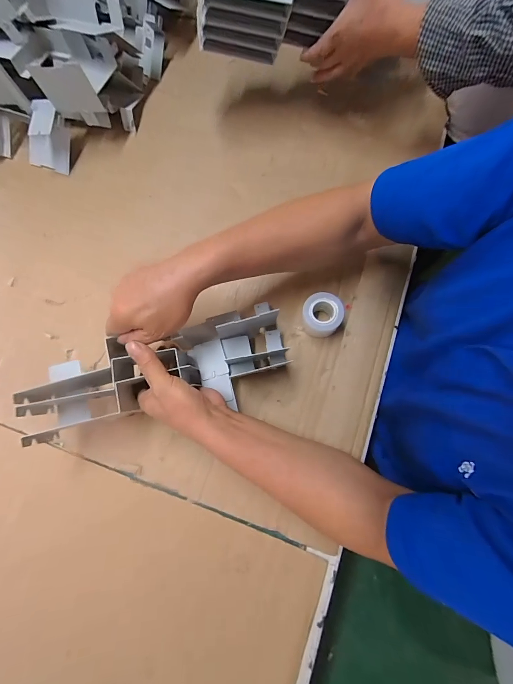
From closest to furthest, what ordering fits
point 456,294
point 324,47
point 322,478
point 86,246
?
point 456,294 < point 322,478 < point 324,47 < point 86,246

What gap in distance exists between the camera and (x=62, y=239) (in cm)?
53.2

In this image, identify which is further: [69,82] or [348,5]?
[69,82]

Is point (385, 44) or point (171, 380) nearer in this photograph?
point (171, 380)

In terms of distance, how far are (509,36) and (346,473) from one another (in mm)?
499

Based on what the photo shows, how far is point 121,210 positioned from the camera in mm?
529

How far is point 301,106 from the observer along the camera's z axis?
1.856 feet

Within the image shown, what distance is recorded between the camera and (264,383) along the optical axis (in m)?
0.452

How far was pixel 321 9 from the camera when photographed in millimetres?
403

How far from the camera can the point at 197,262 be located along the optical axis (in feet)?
1.067

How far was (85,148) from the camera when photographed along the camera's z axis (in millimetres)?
564

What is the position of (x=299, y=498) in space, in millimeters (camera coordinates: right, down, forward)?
(49, 175, 344)

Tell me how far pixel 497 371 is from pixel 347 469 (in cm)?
18.5

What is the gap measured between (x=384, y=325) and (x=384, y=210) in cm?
17.8

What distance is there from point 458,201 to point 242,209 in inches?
14.00

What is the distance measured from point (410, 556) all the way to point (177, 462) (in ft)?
0.968

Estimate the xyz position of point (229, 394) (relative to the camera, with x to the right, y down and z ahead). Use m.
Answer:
(-0.037, 0.072, 0.421)

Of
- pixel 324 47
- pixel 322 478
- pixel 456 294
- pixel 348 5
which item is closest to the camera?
pixel 456 294

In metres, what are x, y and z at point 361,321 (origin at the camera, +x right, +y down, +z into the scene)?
(0.156, -0.030, 0.461)

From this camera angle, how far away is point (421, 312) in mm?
376

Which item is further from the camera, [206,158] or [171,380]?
[206,158]

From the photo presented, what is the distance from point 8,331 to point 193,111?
49.8cm

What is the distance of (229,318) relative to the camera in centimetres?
44.8
